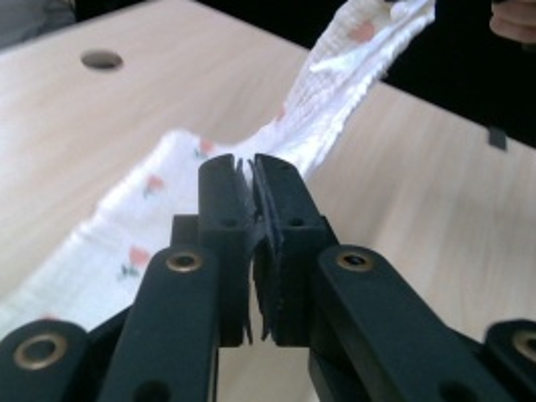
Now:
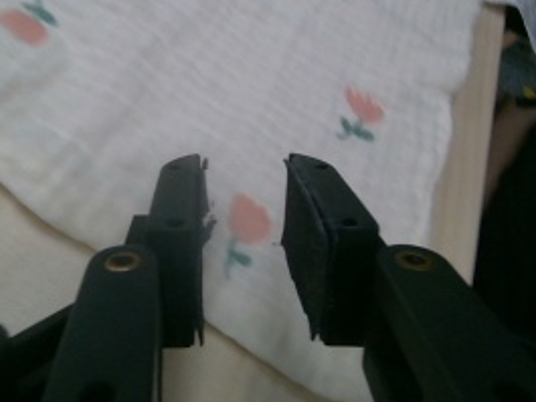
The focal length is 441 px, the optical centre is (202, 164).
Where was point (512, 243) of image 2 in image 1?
out of view
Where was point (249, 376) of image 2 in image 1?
out of view
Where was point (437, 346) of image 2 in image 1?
on the gripper
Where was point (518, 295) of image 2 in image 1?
out of view
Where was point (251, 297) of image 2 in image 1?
out of view
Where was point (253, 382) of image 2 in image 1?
out of view
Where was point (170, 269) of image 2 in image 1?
on the gripper
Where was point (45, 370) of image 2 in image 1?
on the gripper
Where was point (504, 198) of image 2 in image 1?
out of view
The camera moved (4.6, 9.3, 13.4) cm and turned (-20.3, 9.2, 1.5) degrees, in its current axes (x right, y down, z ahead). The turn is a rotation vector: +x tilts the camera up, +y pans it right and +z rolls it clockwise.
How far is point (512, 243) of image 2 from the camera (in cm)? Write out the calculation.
Same point in image 1: out of view, so can't triangulate
Depth by eye ~ 24.6 cm
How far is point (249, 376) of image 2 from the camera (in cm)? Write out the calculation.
Same point in image 1: out of view, so can't triangulate
Depth by eye ~ 12.1 cm
